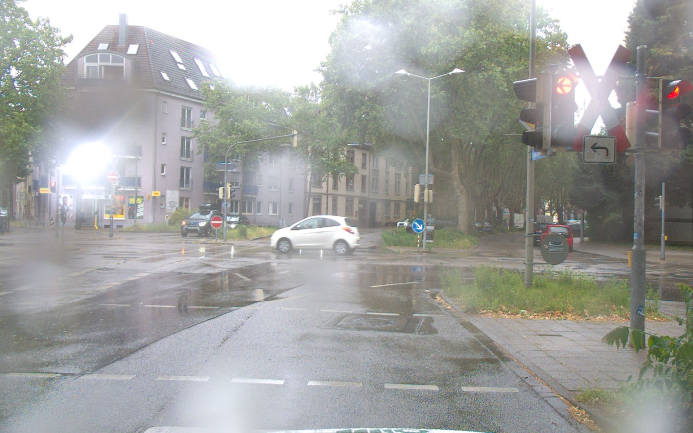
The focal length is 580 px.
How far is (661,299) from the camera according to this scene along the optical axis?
9.54 metres

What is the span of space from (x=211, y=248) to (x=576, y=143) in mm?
25096

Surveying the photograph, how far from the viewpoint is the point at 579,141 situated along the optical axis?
6990 millimetres

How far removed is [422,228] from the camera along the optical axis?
27668 mm

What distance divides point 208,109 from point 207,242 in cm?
3205

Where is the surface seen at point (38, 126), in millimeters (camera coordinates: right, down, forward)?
(-19304, -5053, 35810)

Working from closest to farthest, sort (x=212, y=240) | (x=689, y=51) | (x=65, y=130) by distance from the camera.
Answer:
1. (x=689, y=51)
2. (x=212, y=240)
3. (x=65, y=130)

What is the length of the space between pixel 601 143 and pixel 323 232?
16.3m

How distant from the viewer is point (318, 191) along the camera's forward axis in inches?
2971

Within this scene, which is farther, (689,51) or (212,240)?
(212,240)

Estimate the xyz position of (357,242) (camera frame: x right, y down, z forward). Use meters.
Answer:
(0.22, 1.09, 22.60)

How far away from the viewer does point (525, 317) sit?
890 cm

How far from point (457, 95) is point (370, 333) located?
29972 mm

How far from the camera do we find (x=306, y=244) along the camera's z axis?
22885 mm

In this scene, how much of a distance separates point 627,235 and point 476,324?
38644 mm

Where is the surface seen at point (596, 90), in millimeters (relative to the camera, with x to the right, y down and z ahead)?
(2942, -1411, 7017)

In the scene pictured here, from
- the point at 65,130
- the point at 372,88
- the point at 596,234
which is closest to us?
the point at 372,88

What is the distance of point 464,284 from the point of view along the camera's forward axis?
453 inches

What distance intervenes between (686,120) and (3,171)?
6185 cm

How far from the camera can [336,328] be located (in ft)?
25.6

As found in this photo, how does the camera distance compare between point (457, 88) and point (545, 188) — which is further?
point (457, 88)

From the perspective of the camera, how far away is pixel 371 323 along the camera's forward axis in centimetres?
816
